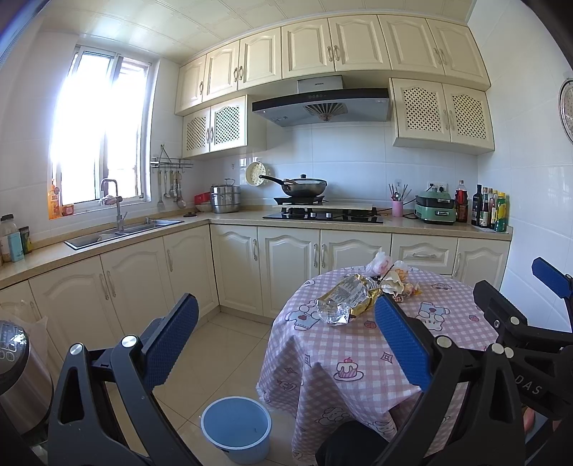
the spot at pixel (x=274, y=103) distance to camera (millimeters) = 1276
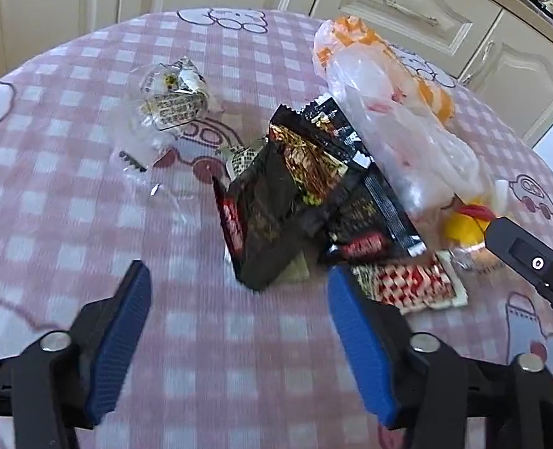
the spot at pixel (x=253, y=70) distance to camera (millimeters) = 254
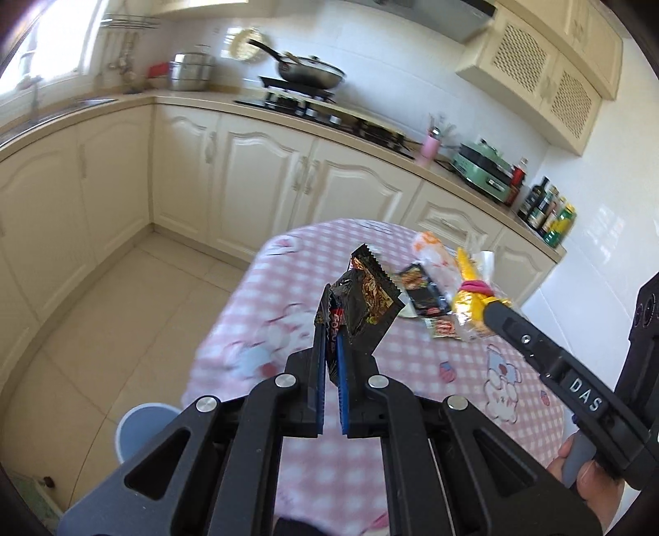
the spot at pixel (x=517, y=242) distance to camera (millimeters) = 881
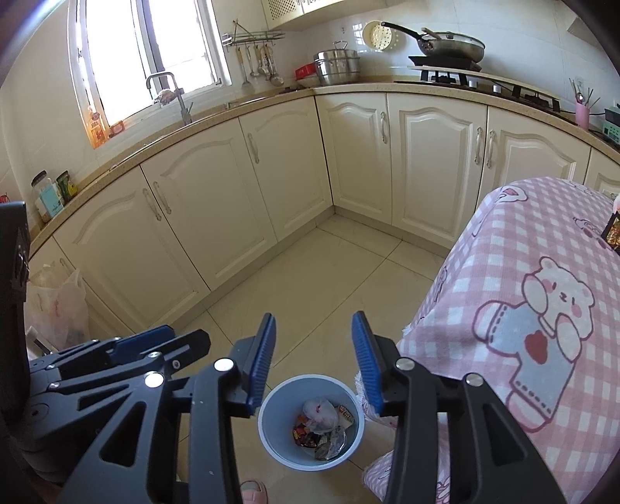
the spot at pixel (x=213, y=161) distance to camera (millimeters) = 823
